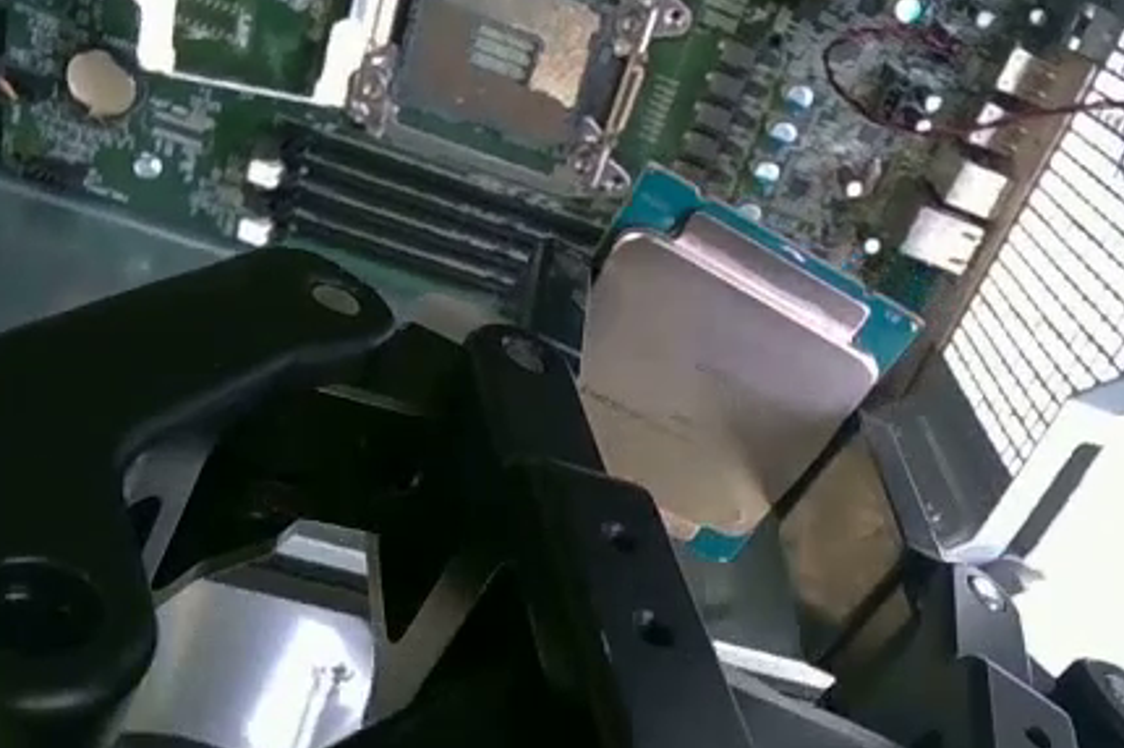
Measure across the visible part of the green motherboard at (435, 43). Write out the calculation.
True size ~ 31.0 cm
Edges: (9, 43), (1010, 43)
Size in pixels = 1010 - 9 = 1001 px
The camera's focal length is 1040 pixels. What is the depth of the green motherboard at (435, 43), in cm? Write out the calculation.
Depth = focal length * true size / size in pixels = 1040 * 31.0 / 1001 = 32.2 cm
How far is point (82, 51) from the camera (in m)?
0.32
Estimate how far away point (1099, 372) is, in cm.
24.0
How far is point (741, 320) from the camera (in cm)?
13.8
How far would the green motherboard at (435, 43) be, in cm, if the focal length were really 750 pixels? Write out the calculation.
Depth = focal length * true size / size in pixels = 750 * 31.0 / 1001 = 23.2 cm
